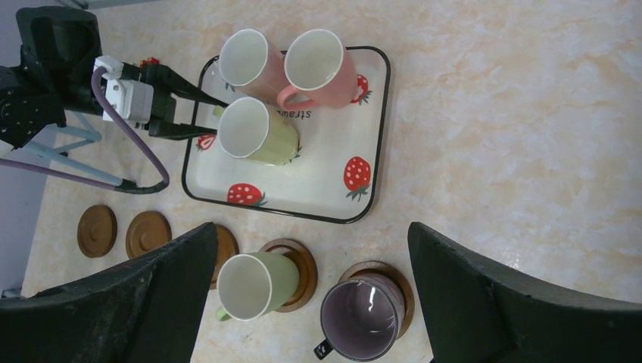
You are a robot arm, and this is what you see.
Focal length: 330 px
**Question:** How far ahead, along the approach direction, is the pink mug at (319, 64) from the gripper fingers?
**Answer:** around 0.330 m

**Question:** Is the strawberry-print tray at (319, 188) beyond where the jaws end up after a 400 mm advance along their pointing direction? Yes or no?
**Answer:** no

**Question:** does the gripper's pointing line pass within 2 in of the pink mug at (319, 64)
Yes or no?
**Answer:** no

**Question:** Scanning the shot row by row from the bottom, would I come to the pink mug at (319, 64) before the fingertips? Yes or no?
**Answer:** no

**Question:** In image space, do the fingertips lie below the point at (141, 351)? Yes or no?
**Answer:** no

